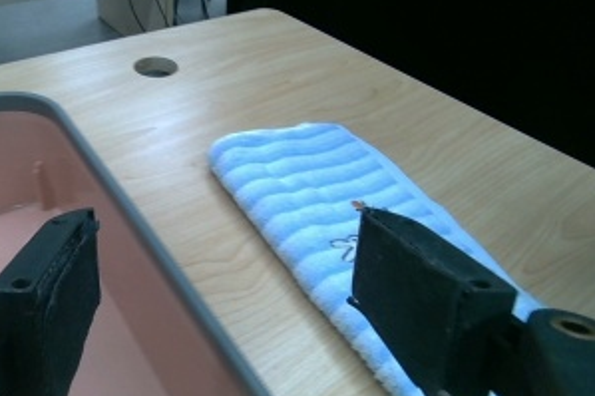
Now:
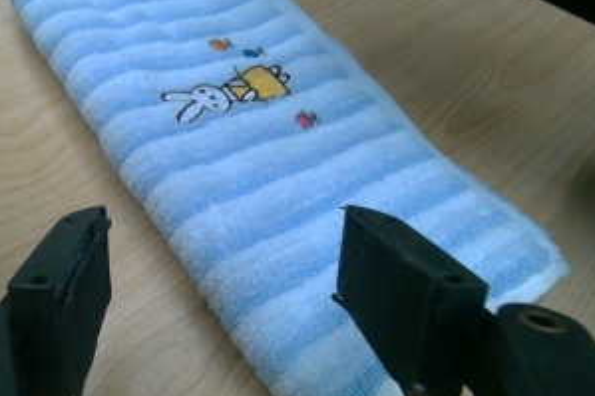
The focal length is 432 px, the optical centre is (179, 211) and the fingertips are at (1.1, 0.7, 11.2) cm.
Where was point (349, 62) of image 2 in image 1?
[449, 221]
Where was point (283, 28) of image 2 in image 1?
[399, 194]
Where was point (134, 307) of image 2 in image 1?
[324, 385]
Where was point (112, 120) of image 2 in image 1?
[304, 259]
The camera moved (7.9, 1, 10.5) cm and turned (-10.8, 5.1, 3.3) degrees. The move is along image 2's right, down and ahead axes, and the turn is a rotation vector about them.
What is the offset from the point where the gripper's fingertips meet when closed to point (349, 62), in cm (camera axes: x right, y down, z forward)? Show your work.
Same point in image 1: (449, 221)
Lens distortion: small
Corrected for the turn = (449, 221) rotated by (10.8, -5.1, -3.3) degrees = (400, 126)
Disparity in y = 126 - 62 = 64 px
Pixels from centre = 126 - 211 = -85 px
Depth = (focal length * move down - pixels from centre * move ahead) / disparity = (432 * 1 - (-85) * 10.5) / 64 = (432 - (-892.5)) / 64 = 1324.5 / 64 = 20.7 cm
Right of the camera = (x - centre x) * depth / focal length = (349 - 179) * 20.7 / 432 = 8.1 cm
Down from the camera = (y - centre y) * depth / focal length = (62 - 211) * 20.7 / 432 = -7.1 cm
Offset = (right, down, depth) - fingertips = (8.1, -7.1, 20.7) - (1.1, 0.7, 11.2) = (7.0, -7.8, 9.5) cm
Would the fingertips close on that exact spot? no
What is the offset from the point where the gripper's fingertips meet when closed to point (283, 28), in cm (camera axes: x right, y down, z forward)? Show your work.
Same point in image 1: (399, 194)
Lens distortion: small
Corrected for the turn = (399, 194) rotated by (10.8, -5.1, -3.3) degrees = (354, 102)
Disparity in y = 102 - 28 = 74 px
Pixels from centre = 102 - 211 = -109 px
Depth = (focal length * move down - pixels from centre * move ahead) / disparity = (432 * 1 - (-109) * 10.5) / 74 = (432 - (-1144.5)) / 74 = 1576.5 / 74 = 21.3 cm
Right of the camera = (x - centre x) * depth / focal length = (283 - 179) * 21.3 / 432 = 5.1 cm
Down from the camera = (y - centre y) * depth / focal length = (28 - 211) * 21.3 / 432 = -9.0 cm
Offset = (right, down, depth) - fingertips = (5.1, -9.0, 21.3) - (1.1, 0.7, 11.2) = (4.0, -9.7, 10.1) cm
Would the fingertips close on that exact spot? no
